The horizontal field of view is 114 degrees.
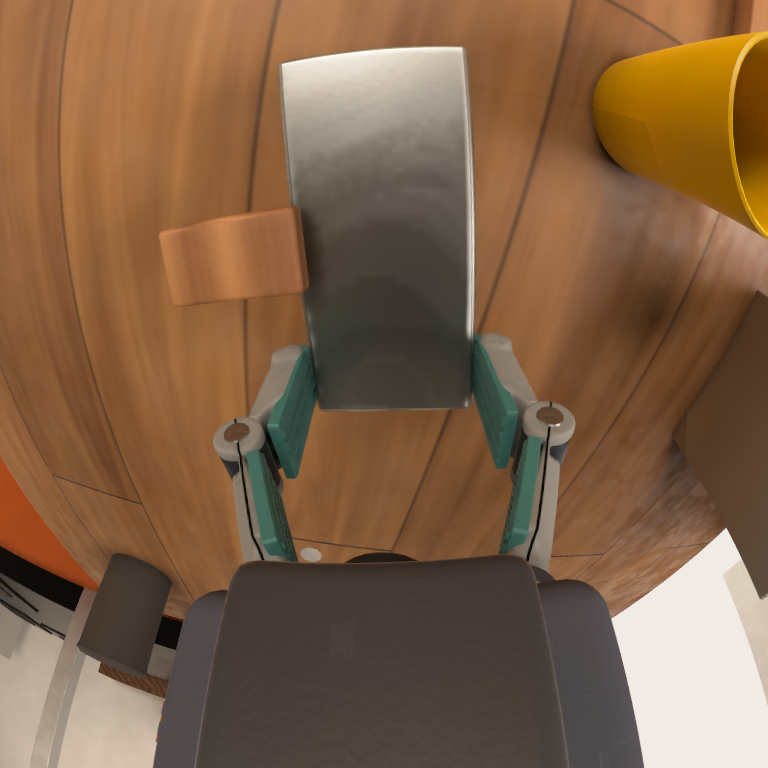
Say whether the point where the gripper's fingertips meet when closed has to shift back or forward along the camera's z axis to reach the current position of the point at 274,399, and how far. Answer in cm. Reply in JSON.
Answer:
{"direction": "back", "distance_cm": 2.3}

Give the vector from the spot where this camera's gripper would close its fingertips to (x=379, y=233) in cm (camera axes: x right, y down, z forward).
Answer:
(-0.4, -4.8, -2.0)

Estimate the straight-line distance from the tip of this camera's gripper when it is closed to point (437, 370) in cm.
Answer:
1.7

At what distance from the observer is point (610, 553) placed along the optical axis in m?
0.382

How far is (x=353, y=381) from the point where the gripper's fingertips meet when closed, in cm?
1.6

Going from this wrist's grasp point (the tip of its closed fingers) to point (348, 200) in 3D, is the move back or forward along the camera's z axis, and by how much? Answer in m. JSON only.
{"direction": "back", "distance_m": 0.024}

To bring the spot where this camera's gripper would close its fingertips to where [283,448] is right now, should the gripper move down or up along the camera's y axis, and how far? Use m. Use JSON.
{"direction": "down", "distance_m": 0.019}

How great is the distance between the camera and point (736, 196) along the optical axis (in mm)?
71

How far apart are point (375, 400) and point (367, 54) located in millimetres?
122

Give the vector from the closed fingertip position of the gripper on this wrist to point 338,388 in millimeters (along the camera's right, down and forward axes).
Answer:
(-20, 2, 9)

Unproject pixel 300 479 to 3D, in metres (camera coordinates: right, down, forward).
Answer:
(-0.065, 0.074, 0.290)

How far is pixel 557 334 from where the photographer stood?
0.690 feet

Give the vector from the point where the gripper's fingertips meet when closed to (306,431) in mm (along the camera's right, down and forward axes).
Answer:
(-30, 16, -5)

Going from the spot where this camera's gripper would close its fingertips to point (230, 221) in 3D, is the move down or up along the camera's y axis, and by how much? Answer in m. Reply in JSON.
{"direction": "up", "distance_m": 0.050}

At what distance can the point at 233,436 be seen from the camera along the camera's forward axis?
100 mm

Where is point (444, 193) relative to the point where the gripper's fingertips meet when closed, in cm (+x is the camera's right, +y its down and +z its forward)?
(1.6, -5.9, -2.7)

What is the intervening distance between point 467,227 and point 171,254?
0.320 ft

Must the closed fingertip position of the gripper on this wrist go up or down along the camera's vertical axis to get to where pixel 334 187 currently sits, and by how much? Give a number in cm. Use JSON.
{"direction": "up", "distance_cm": 6.2}

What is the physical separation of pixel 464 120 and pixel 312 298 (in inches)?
3.05

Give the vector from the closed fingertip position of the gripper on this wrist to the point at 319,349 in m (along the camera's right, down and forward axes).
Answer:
(-0.026, -0.012, 0.002)
